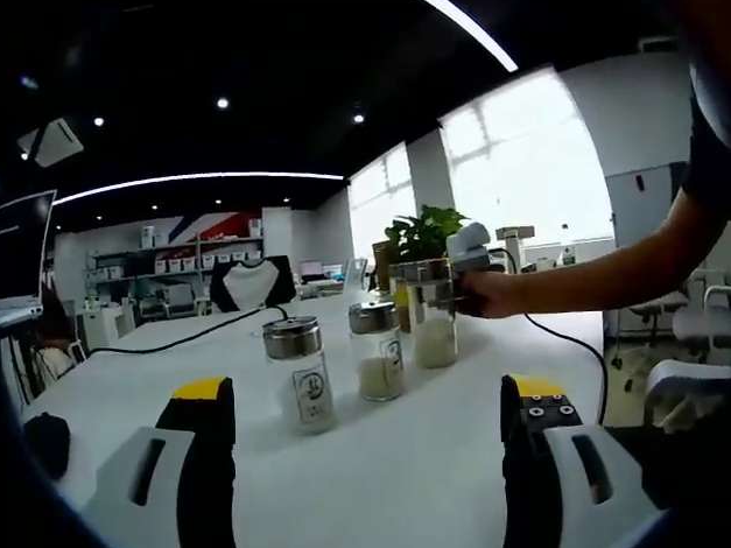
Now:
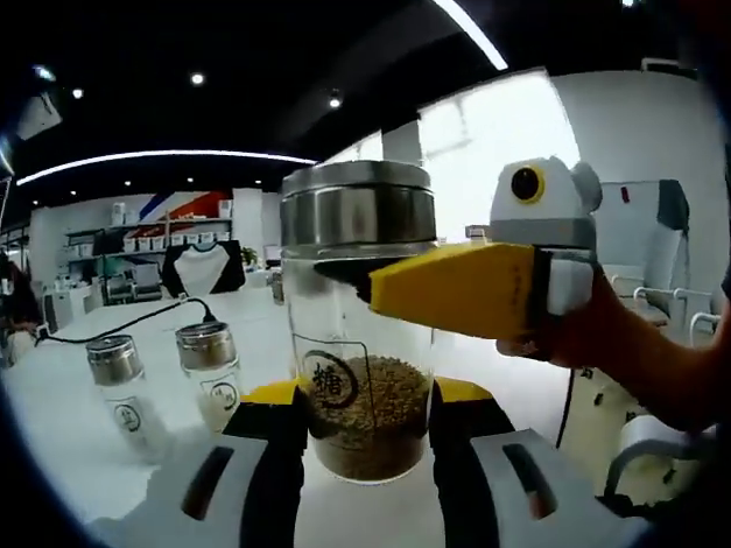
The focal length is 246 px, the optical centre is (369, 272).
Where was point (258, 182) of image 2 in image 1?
[286, 200]
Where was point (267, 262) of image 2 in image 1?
[303, 278]
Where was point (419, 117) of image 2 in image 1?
[440, 125]
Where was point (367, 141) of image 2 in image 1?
[392, 153]
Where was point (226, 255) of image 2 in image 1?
[276, 270]
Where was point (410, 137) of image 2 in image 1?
[434, 146]
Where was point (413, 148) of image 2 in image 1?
[438, 157]
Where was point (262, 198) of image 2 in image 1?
[292, 216]
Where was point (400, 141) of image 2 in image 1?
[425, 151]
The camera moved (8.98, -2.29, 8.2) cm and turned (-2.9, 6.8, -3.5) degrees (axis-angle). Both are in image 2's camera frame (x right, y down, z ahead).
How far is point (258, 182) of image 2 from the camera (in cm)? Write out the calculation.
Match in image 1: (286, 200)
Lens distortion: too large to triangulate
Depth: about 486.3 cm
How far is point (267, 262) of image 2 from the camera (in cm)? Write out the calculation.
Match in image 1: (303, 278)
Lens distortion: small
With the camera's turn undone = (303, 278) rotated by (2.9, -6.8, 3.5) degrees = (271, 260)
Shift in x = 271 - 267 = 4 px, too small to triangulate
Depth: about 313.5 cm
